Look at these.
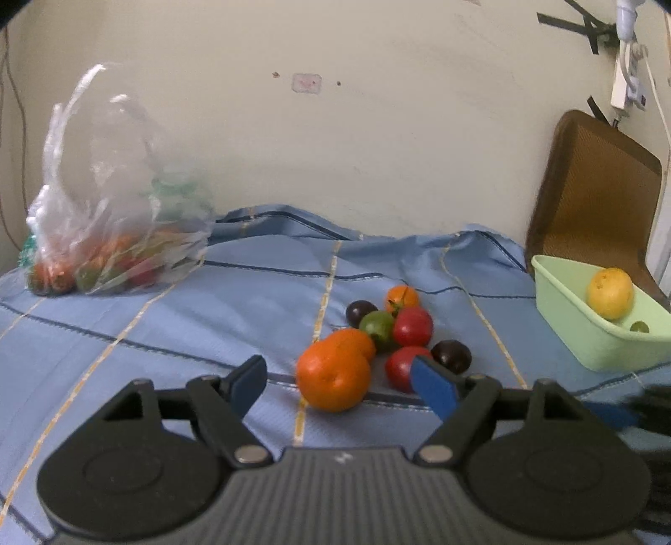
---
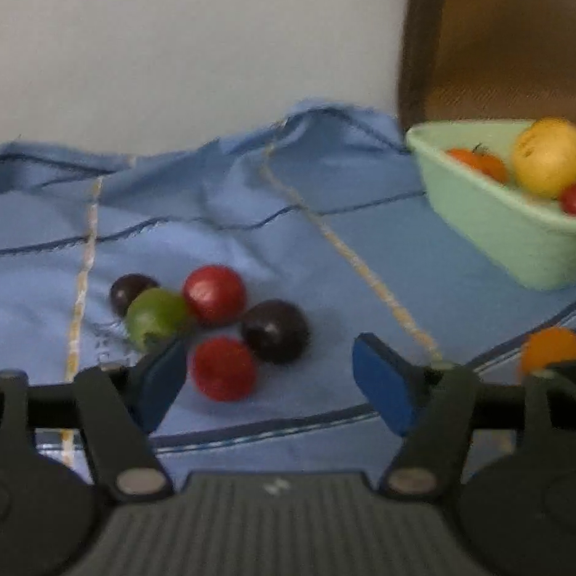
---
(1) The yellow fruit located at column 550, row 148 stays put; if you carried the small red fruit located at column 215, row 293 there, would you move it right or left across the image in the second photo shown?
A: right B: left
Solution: A
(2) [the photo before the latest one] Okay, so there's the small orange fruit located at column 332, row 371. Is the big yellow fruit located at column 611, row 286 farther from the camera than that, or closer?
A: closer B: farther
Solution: B
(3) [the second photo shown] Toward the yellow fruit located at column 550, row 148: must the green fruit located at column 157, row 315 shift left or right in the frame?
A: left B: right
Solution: B
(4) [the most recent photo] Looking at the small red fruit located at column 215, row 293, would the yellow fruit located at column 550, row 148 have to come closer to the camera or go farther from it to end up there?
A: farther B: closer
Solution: B
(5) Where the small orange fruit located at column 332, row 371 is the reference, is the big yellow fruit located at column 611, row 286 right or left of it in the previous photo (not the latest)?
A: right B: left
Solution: A
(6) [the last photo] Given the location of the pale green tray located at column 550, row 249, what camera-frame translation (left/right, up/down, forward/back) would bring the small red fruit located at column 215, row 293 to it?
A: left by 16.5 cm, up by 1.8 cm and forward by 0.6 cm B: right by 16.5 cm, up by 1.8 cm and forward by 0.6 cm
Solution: B
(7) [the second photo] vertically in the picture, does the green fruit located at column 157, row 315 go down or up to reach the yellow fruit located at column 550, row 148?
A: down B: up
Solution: B
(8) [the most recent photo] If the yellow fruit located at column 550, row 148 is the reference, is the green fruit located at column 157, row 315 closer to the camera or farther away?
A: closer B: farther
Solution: A
